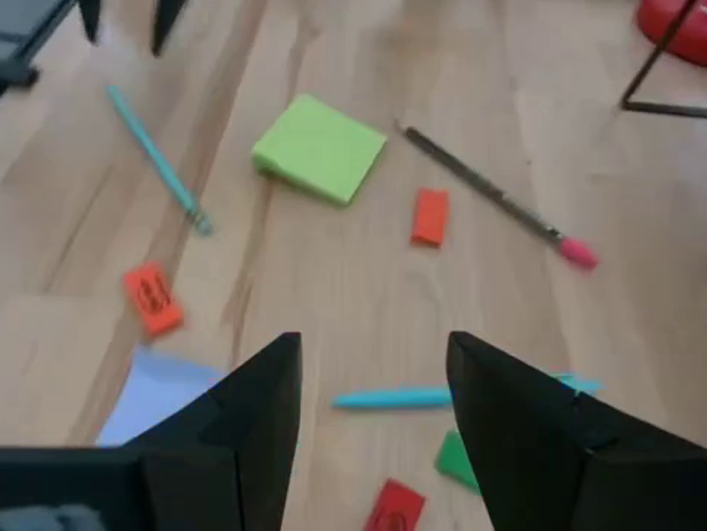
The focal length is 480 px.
I'd like the distance from the camera to the table @ 679,354.
A. 45.3 cm
B. 28.7 cm
C. 71.6 cm
D. 113.1 cm
Answer: B.
i need the depth for the spot at pixel 626,168
A. 18.3 cm
B. 77.6 cm
C. 37.7 cm
Answer: C.
From the camera, how far is the spot at pixel 547,382?
A. 4.6 cm
B. 8.0 cm
C. 13.6 cm
Answer: B.
what depth is the spot at pixel 441,226 at
A. 96.2 cm
B. 32.0 cm
C. 18.5 cm
D. 55.5 cm
Answer: B.
which one closer to camera, the spot at pixel 557,438 or the spot at pixel 121,65?
A. the spot at pixel 557,438
B. the spot at pixel 121,65
Answer: A.
What is the distance between the camera and the spot at pixel 355,328?
A. 14.6 cm
B. 27.7 cm
Answer: B.
Report the depth value at the spot at pixel 354,211.
A. 32.7 cm
B. 75.4 cm
C. 49.6 cm
Answer: A.
